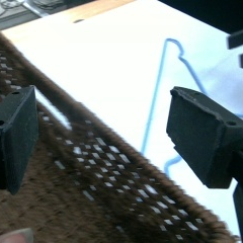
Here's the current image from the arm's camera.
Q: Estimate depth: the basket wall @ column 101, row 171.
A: 21.0 centimetres
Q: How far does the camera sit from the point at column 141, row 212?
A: 19.6 centimetres
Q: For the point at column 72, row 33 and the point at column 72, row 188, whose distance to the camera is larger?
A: the point at column 72, row 33
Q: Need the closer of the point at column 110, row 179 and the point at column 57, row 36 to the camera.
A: the point at column 110, row 179
